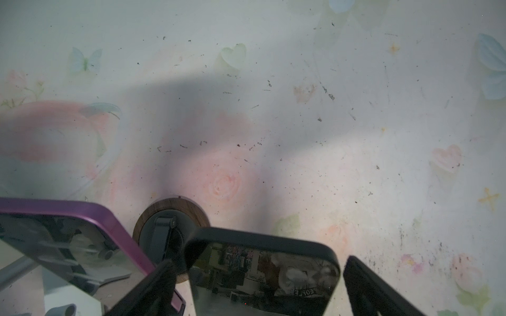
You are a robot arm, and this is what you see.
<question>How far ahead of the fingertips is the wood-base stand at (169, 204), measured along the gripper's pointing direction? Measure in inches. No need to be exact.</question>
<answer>4in</answer>
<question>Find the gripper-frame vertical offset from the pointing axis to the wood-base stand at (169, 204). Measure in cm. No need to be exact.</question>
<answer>5cm down</answer>
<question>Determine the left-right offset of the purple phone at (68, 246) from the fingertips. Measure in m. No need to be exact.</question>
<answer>0.11m to the left</answer>
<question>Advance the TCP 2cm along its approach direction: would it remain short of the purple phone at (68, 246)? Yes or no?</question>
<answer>No</answer>
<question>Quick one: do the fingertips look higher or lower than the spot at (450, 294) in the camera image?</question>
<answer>Higher</answer>
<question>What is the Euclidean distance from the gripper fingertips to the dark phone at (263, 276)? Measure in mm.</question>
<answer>19mm</answer>
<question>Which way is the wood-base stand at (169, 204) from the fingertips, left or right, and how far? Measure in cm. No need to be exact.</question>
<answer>11cm to the left</answer>
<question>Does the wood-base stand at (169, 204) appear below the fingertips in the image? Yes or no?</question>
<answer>No</answer>
